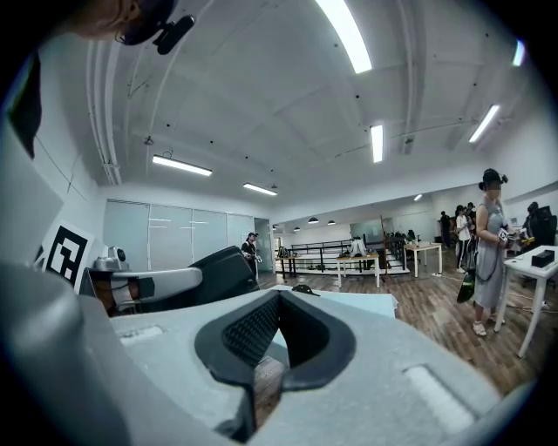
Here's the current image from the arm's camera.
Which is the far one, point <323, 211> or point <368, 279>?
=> point <323, 211>
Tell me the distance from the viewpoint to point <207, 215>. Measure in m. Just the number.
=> 3.45
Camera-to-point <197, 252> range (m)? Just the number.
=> 3.08
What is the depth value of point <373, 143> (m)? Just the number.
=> 1.82
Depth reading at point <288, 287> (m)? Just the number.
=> 1.39
